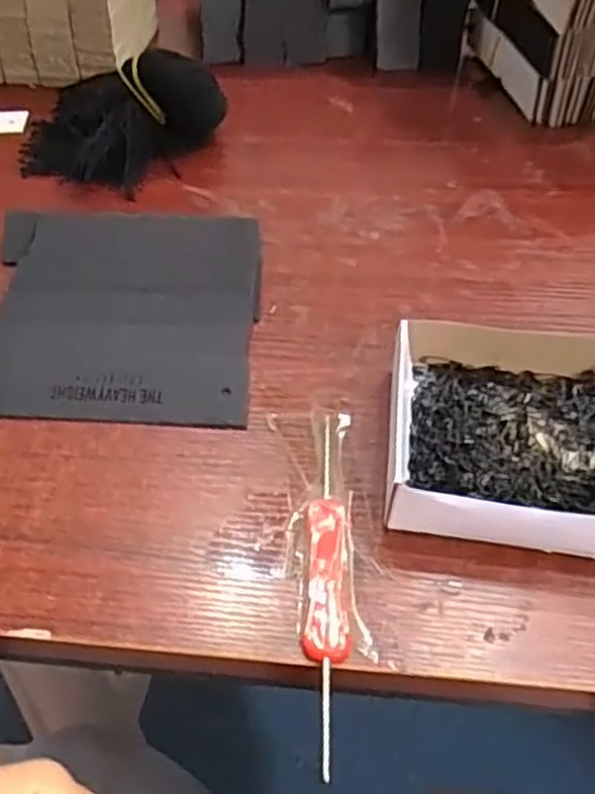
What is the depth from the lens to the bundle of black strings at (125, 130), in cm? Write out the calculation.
Edges: (23, 176), (188, 56)
Physical size parallel to the image plane ≈ 13.5 cm
Apparent size = √((188 - 23)² + (176 - 56)²) = 204 px
Focal length ≈ 750 px
Depth = focal length × physical size / apparent size = 750 × 13.5 / 204 = 49.6 cm
